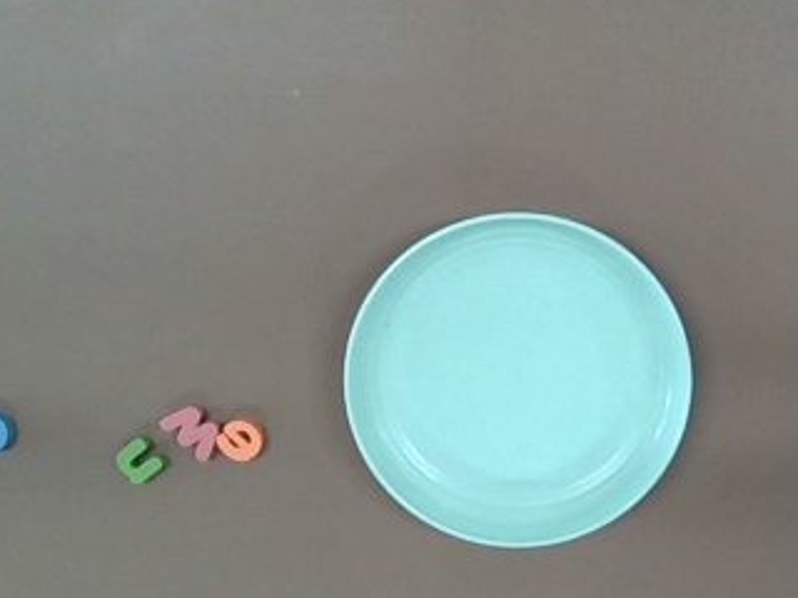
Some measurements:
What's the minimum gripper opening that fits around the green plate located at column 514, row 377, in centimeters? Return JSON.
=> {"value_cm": 20.0}
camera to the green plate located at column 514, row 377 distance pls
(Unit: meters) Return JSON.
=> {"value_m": 0.571}
